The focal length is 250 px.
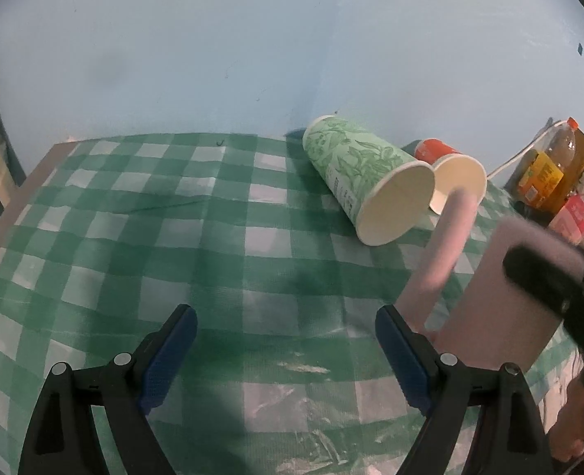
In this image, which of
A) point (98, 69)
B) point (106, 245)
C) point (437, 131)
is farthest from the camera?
point (437, 131)

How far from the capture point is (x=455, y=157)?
0.234 m

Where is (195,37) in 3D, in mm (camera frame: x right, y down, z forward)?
(-100, -213, 190)

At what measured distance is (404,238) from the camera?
0.229 m

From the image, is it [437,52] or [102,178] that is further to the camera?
[437,52]

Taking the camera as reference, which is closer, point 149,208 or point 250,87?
point 149,208

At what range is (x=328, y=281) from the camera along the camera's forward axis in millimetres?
178

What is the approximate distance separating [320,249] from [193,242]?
9.7 centimetres

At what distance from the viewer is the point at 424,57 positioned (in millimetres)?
227

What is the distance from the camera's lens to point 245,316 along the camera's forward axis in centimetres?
14.8

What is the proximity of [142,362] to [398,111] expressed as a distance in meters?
0.368

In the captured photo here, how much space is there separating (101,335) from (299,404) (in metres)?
0.127

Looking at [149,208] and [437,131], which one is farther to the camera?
[437,131]

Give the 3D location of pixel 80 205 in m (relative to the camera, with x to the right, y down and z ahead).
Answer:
(-0.195, -0.030, 0.170)

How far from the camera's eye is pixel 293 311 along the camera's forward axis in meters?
0.158

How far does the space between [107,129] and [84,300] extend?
9.61 inches

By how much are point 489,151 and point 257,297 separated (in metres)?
0.491

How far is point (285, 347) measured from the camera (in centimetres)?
14.1

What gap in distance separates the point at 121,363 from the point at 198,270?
0.102 metres

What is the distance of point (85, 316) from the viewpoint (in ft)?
0.388

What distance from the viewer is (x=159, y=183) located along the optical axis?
20.8cm

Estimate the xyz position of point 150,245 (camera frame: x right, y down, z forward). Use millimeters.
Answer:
(-104, 6, 165)

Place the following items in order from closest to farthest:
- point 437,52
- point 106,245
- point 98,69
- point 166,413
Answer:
point 166,413 < point 106,245 < point 98,69 < point 437,52
